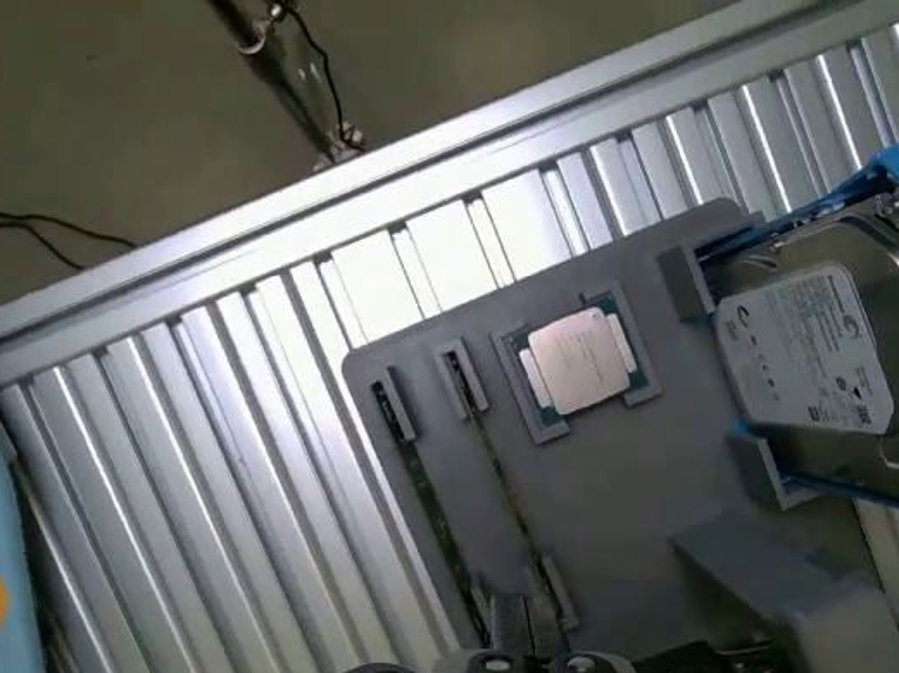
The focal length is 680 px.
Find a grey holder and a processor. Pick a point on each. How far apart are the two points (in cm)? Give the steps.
Grey holder: at (646, 520), depth: about 33.3 cm
Processor: at (585, 363), depth: about 31.4 cm
Gap across the image: about 8.2 cm
Depth gap = 33.3 - 31.4 = 1.9 cm
Distance = sqrt(gap across the image^2 + depth gap^2) = sqrt(8.2^2 + 1.9^2) = 8.4 cm
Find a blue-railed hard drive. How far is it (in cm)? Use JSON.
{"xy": [836, 363], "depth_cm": 23.2}
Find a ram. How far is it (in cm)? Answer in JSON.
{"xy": [433, 504], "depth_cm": 32.8}
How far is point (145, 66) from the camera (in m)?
1.14
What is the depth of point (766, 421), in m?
0.30
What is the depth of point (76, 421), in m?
0.34
